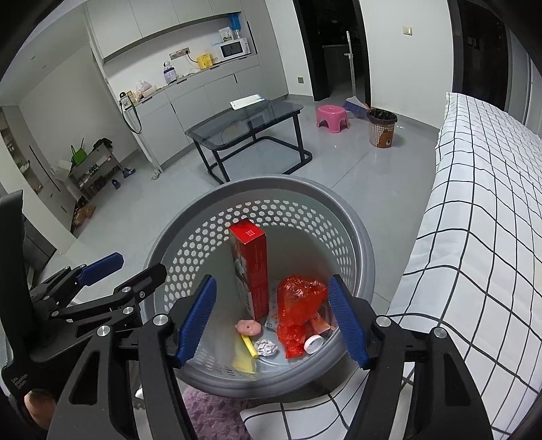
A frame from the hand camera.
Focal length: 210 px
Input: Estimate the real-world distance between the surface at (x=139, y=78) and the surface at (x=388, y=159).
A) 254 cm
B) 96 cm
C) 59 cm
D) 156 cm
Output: A) 254 cm
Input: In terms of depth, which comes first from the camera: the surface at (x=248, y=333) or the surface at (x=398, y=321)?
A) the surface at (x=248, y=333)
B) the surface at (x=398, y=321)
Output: B) the surface at (x=398, y=321)
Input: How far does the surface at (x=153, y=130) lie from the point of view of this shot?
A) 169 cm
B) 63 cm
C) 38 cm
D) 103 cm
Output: A) 169 cm
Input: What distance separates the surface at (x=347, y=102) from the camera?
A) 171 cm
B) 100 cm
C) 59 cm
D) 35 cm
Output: A) 171 cm
